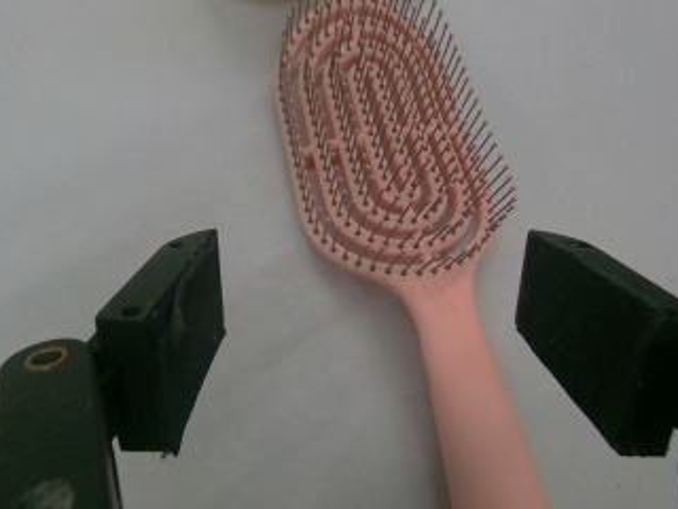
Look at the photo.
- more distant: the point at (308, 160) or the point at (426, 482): The point at (308, 160)
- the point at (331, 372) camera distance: 15.6 cm
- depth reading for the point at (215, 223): 17.0 cm
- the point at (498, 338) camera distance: 16.6 cm
